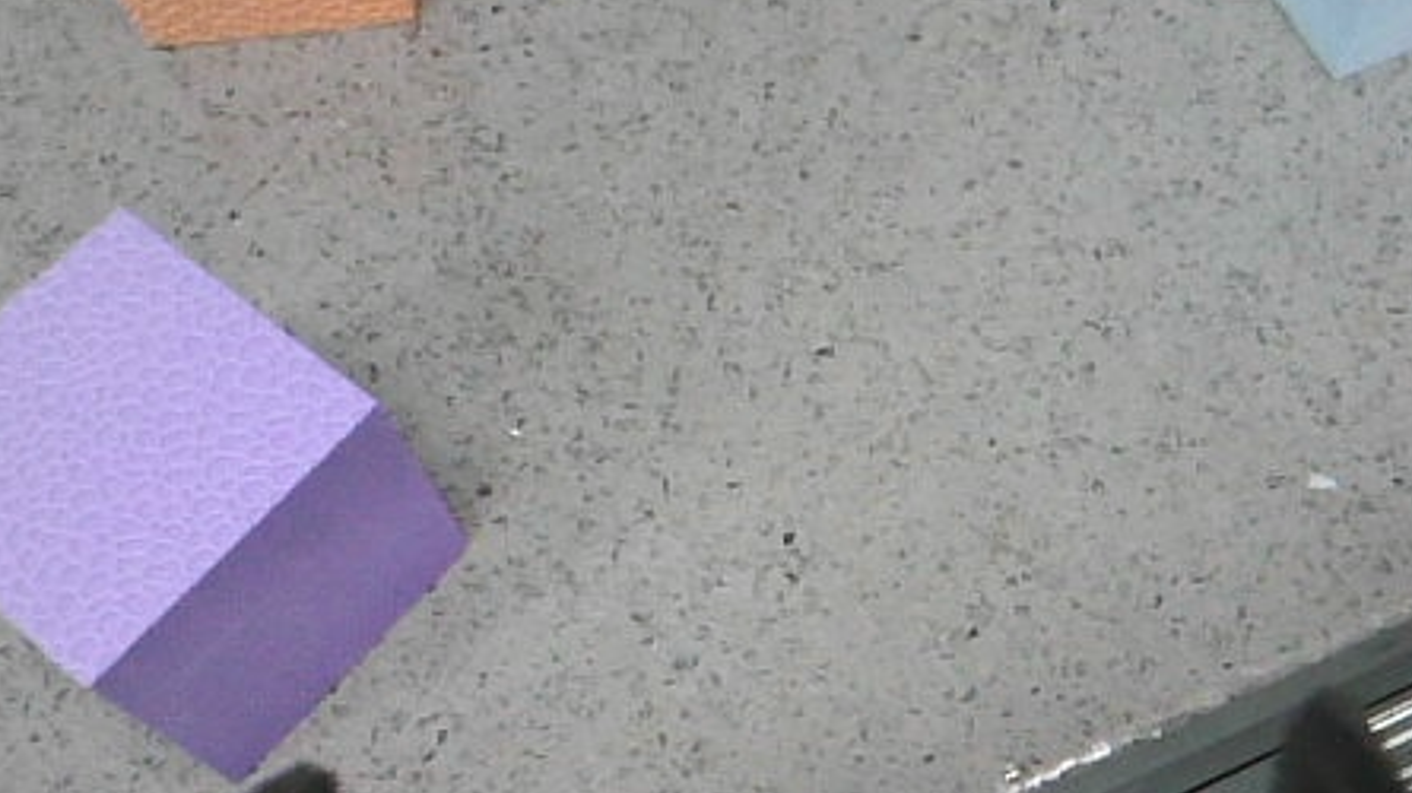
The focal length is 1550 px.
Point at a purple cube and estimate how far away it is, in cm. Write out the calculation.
Position in the image: (150, 474)
Endpoints: (31, 635), (296, 340)
Apparent size = sqrt((296 - 31)**2 + (635 - 340)**2) = 397 px
True size ~ 5.9 cm
Distance = focal length * true size / apparent size = 1550 * 5.9 / 397 = 23.0 cm
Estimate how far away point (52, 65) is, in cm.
34.4
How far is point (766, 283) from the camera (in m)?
0.322
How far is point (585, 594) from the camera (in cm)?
29.5
